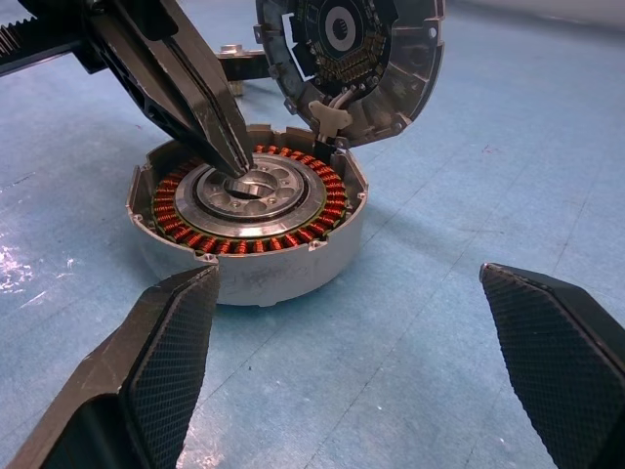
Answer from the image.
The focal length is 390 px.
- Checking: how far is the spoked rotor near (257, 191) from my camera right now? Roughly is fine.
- 6 in.
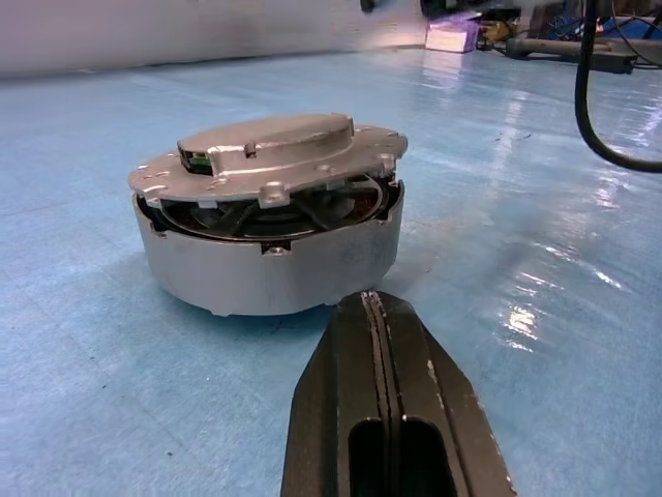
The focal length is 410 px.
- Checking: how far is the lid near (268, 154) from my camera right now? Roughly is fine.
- 4 in.
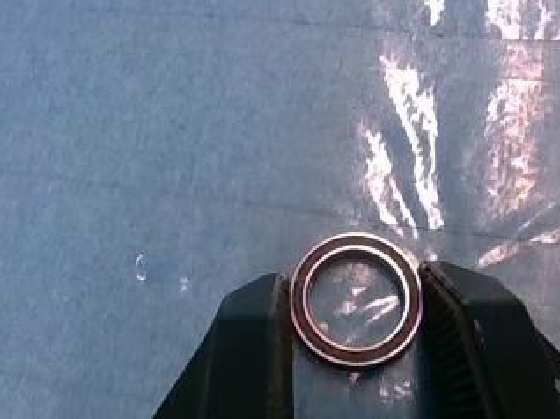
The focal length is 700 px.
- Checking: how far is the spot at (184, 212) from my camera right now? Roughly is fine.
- 5 in.
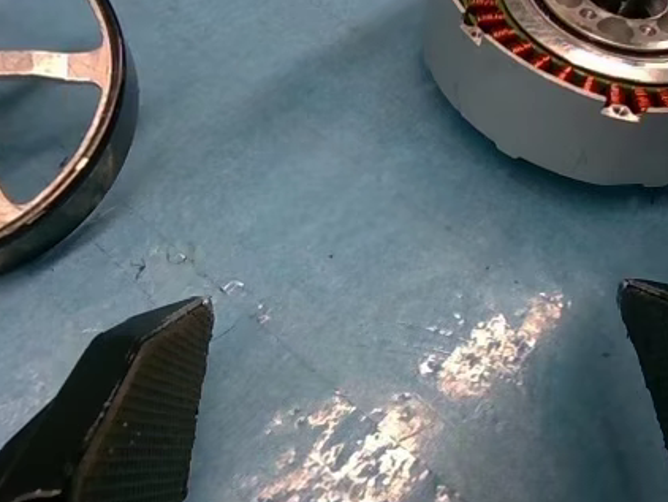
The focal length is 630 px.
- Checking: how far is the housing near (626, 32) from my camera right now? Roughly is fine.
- 5 in.
